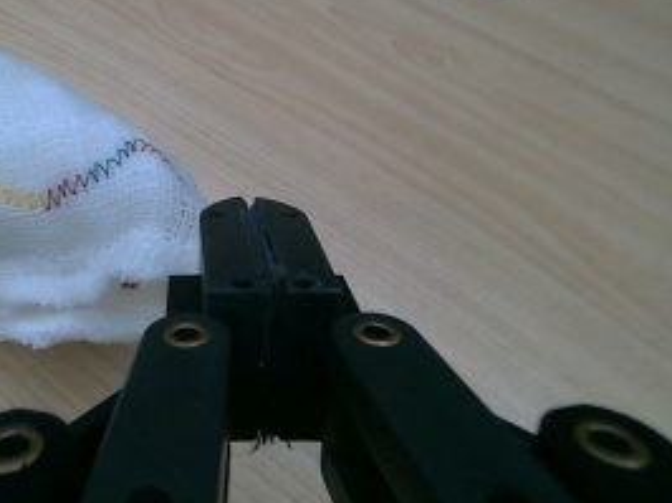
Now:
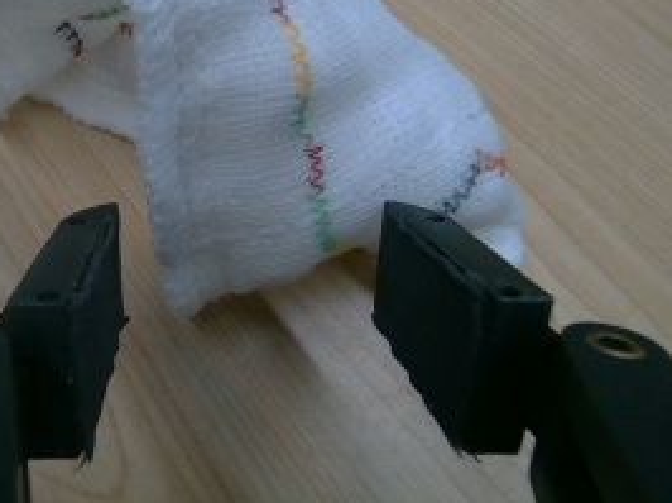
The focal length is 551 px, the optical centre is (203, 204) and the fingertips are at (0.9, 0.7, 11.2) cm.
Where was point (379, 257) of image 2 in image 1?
[137, 461]
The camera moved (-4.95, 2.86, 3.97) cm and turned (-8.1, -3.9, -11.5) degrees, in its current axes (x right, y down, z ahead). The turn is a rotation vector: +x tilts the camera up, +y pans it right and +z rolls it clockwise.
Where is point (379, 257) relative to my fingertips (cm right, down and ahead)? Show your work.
Match in image 1: (137, 461)
Lens distortion: small
Without the rotation = (137, 461) rotated by (8.1, 3.9, 11.5) degrees = (138, 357)
Shift in x = 138 - 379 = -241 px
Pixels from centre = 138 - 203 = -65 px
Depth = (focal length × move right - pixels from centre × move ahead) / shift = (551 × (-4.95) - (-65) × 3.97) / (-241) = (-2727.45 - (-258.05)) / (-241) = -2469.4 / (-241) = 10.2 cm
Right of the camera = (x - centre x) × depth / focal length = (379 - 203) × 10.2 / 551 = 3.3 cm
Down from the camera = (y - centre y) × depth / focal length = (257 - 204) × 10.2 / 551 = 1.0 cm
From the fingertips = (right, down, depth) - fingertips = (3.3, 1.0, 10.2) - (0.9, 0.7, 11.2) = (2.4, 0.3, -1.0) cm
Between the fingers? maybe
